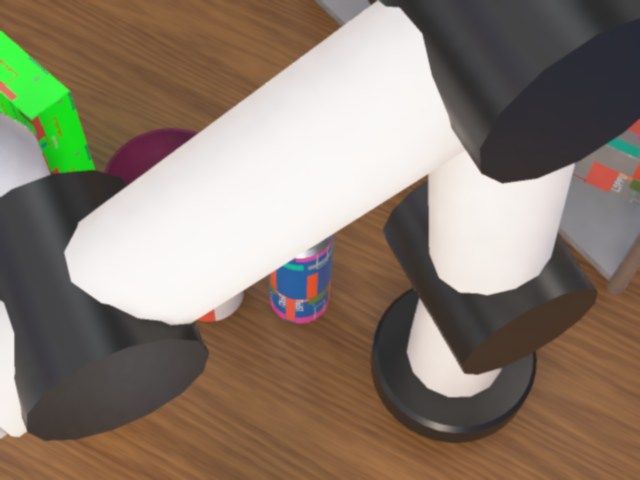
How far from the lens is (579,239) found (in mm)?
943

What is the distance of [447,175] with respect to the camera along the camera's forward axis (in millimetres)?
546

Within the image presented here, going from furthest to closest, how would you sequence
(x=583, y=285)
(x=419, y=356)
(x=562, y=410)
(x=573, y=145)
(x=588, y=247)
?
(x=588, y=247) > (x=562, y=410) > (x=419, y=356) > (x=583, y=285) > (x=573, y=145)

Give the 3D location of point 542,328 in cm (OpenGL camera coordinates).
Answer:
(15.1, -6.0, -70.0)

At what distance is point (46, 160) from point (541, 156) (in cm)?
50.9

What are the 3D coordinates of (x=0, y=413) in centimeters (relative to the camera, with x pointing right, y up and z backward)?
(-16.8, -9.1, -54.4)

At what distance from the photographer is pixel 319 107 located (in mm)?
461

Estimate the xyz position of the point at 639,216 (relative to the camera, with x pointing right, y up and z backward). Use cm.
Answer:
(29.6, 2.2, -95.5)

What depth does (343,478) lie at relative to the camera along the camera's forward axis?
2.767ft

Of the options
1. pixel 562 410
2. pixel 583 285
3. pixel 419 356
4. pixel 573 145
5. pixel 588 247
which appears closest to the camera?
pixel 573 145

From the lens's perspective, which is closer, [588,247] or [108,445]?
[108,445]

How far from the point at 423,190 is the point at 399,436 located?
0.845 feet

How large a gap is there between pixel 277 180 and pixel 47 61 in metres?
0.631

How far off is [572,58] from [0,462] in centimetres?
62.7

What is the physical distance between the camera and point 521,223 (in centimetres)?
56.7

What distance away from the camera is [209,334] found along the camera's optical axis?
0.900 m

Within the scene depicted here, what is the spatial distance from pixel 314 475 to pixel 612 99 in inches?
19.43

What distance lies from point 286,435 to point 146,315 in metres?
0.355

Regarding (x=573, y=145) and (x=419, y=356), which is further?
(x=419, y=356)

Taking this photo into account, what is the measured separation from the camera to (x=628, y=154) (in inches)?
35.79

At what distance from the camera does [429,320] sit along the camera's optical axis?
0.755 meters

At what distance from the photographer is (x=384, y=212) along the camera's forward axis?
3.156 feet

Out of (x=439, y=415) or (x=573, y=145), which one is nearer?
(x=573, y=145)
